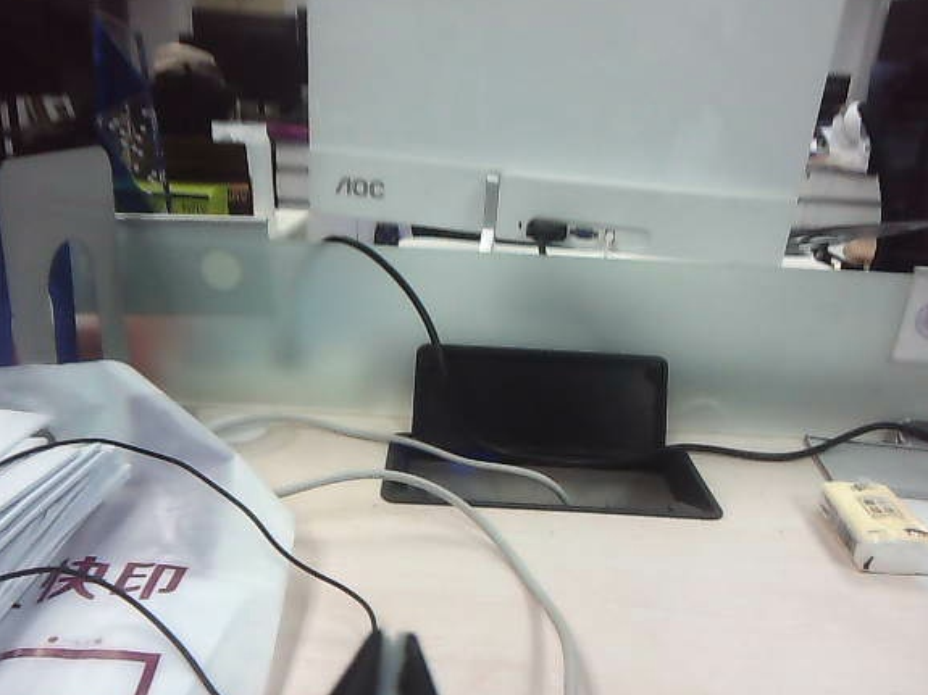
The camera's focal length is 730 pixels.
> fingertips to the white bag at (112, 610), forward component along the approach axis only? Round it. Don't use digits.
twenty-one centimetres
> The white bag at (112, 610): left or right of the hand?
left
